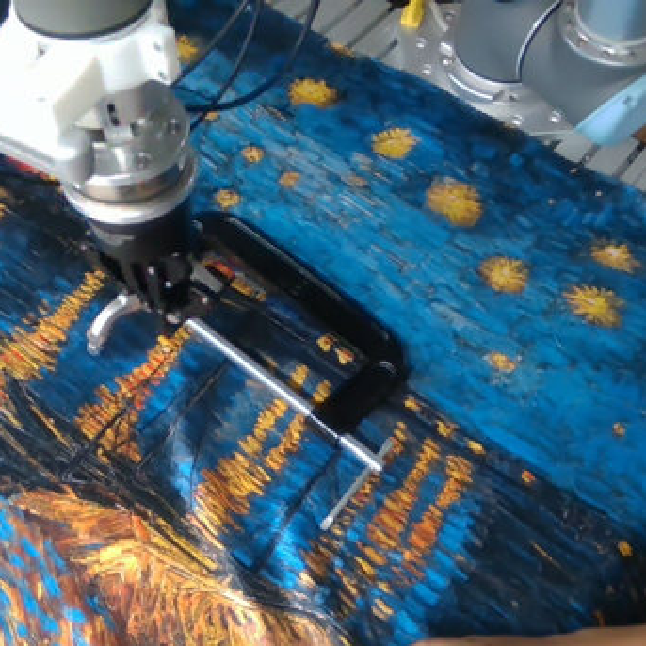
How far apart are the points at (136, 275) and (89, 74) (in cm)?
20.5
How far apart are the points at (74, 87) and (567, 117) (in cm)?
59.1
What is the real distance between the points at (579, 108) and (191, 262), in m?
0.47
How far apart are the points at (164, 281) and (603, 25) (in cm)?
47.7
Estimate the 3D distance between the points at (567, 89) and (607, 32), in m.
0.08
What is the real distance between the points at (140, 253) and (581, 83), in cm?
50.6
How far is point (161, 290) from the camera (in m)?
0.65
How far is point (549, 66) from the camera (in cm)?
89.7
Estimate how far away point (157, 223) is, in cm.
58.2
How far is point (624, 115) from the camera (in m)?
0.86
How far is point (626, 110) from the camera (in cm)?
85.4
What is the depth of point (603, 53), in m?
0.83
